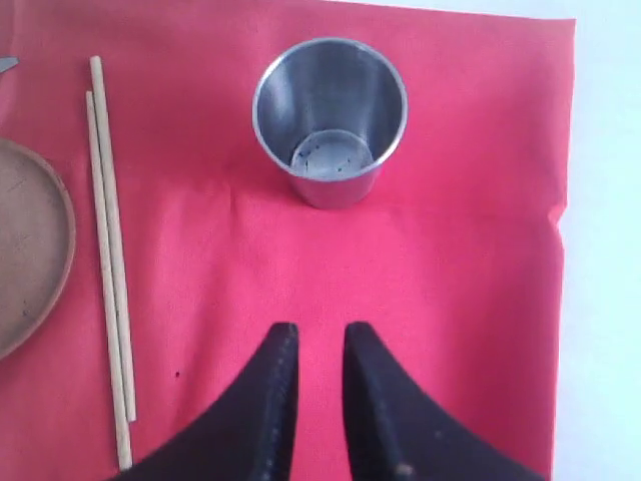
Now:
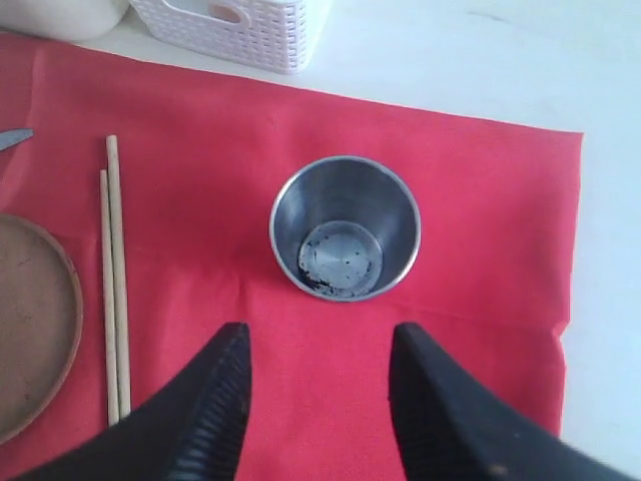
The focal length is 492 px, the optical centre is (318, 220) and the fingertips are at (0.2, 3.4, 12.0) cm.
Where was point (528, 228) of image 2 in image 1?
[521, 118]
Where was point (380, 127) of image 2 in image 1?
[365, 28]
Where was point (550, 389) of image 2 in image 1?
[548, 276]
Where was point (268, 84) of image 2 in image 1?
out of view
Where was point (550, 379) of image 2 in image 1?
[547, 266]
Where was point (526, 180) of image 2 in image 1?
[518, 70]
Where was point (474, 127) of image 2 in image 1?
[460, 21]
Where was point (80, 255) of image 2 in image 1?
[70, 174]
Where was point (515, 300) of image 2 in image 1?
[510, 190]
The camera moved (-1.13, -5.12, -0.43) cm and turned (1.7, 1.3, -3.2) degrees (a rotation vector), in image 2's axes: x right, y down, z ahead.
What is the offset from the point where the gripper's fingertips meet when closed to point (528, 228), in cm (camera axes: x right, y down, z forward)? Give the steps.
In image 1: (521, 118)
Lens distortion: small
Without the rotation = (521, 118) rotated by (-1.7, -1.3, 3.2) degrees = (512, 145)
Parallax in y = 145 - 228 = -83 px
Pixels from centre = 145 - 220 = -75 px
Depth = (focal length · move down - pixels from centre · move ahead) / parallax = (492 · (-5.12) - (-75) · (-0.43)) / (-83) = (-2519.04 - 32.25) / (-83) = -2551.29 / (-83) = 30.7 cm
Right of the camera = (x - centre x) · depth / focal length = (528 - 318) · 30.7 / 492 = 13.1 cm
Down from the camera = (y - centre y) · depth / focal length = (228 - 220) · 30.7 / 492 = 0.5 cm
From the fingertips = (right, down, depth) - fingertips = (13.1, 0.5, 30.7) - (0.2, 3.4, 12.0) = (12.9, -2.9, 18.7) cm
Between the fingers? no
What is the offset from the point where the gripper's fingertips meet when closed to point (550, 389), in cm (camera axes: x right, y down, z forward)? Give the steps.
In image 1: (548, 276)
Lens distortion: small
Without the rotation = (548, 276) rotated by (-1.7, -1.3, 3.2) degrees = (532, 303)
Parallax in y = 303 - 389 = -86 px
Pixels from centre = 303 - 220 = 83 px
Depth = (focal length · move down - pixels from centre · move ahead) / parallax = (492 · (-5.12) - 83 · (-0.43)) / (-86) = (-2519.04 - (-35.69)) / (-86) = -2483.35 / (-86) = 28.9 cm
Right of the camera ≈ 13.4 cm
Down from the camera ≈ 9.7 cm
From the fingertips = (right, down, depth) - fingertips = (13.4, 9.7, 28.9) - (0.2, 3.4, 12.0) = (13.2, 6.3, 16.9) cm
Between the fingers? no
